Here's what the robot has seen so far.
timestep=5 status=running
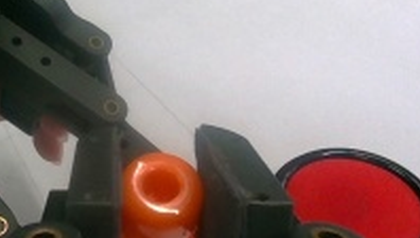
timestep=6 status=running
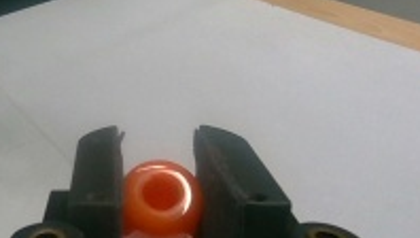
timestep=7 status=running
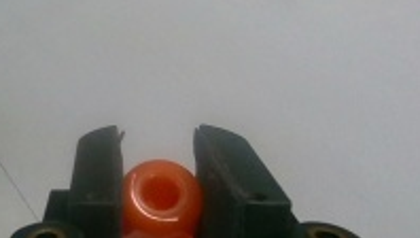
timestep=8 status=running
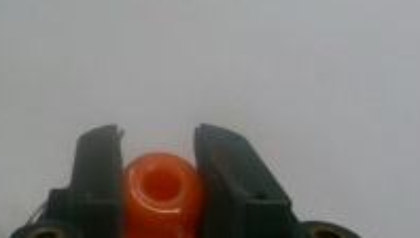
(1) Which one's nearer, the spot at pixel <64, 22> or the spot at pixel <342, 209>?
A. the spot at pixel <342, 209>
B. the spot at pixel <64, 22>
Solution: A. the spot at pixel <342, 209>
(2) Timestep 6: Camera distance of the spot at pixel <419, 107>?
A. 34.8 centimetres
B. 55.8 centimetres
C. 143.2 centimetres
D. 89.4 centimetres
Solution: A. 34.8 centimetres
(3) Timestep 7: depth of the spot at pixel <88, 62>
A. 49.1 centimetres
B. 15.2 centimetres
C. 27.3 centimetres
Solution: C. 27.3 centimetres
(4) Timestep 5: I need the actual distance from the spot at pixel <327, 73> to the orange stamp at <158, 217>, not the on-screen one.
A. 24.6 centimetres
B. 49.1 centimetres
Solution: A. 24.6 centimetres
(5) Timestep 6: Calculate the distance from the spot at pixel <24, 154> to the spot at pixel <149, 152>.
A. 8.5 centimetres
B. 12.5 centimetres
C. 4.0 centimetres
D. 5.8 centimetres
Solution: A. 8.5 centimetres
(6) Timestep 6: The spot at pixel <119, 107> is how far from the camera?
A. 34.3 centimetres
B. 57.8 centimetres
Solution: A. 34.3 centimetres
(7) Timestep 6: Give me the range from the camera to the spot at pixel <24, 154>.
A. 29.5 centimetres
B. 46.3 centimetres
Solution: A. 29.5 centimetres
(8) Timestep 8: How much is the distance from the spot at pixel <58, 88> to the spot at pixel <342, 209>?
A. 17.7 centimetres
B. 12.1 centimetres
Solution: B. 12.1 centimetres
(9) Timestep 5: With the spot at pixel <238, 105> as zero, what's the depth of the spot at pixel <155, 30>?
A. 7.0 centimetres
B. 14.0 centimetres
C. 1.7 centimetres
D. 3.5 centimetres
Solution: A. 7.0 centimetres
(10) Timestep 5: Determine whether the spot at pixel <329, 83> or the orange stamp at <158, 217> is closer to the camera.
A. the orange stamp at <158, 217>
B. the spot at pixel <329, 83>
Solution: A. the orange stamp at <158, 217>
